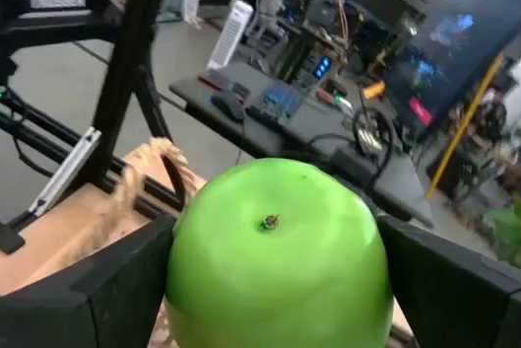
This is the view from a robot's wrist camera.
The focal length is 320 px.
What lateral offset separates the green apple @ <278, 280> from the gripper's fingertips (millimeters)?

left: 4 millimetres

